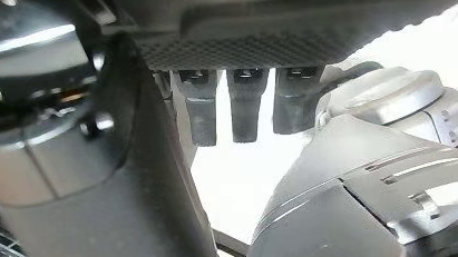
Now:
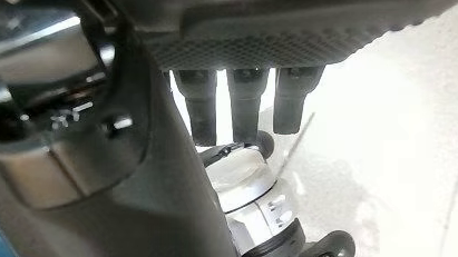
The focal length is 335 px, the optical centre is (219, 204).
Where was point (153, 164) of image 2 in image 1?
on the gripper
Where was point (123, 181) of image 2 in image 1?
on the gripper
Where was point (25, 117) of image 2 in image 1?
on the gripper
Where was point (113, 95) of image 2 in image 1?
on the gripper
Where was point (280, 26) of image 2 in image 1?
on the gripper
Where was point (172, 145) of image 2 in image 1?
on the gripper
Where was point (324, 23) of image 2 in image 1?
on the gripper
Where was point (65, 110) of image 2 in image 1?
on the gripper
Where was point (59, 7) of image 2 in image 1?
on the gripper
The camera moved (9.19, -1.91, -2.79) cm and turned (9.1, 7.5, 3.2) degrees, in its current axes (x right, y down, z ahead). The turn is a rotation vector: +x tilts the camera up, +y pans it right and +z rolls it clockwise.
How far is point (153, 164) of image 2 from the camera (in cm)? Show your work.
Match in image 1: it moves with the camera, so can't triangulate
Depth ≈ 5.9 cm
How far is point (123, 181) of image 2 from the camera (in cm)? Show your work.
Match in image 1: it moves with the camera, so can't triangulate
Depth ≈ 5.7 cm
